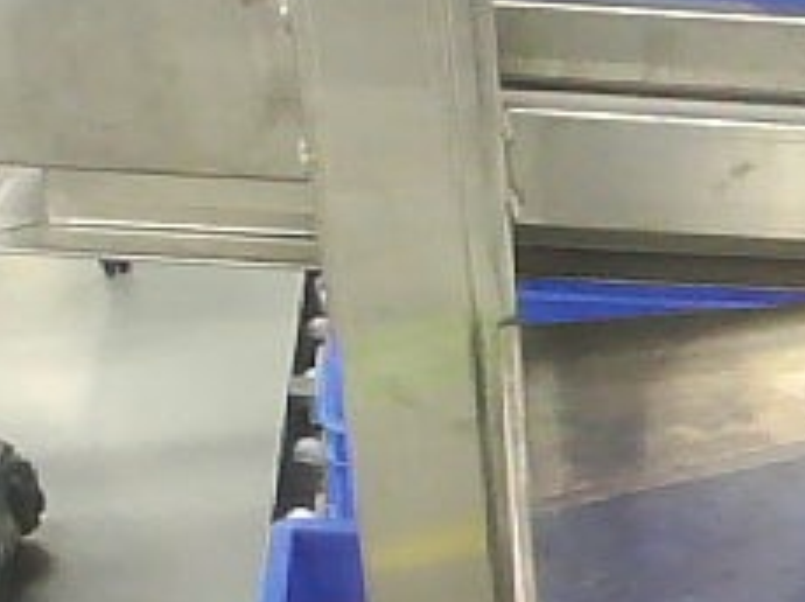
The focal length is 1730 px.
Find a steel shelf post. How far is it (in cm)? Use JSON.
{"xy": [414, 215], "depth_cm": 57.5}
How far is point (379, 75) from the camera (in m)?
0.56
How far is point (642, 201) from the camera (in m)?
0.59
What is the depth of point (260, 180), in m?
0.62
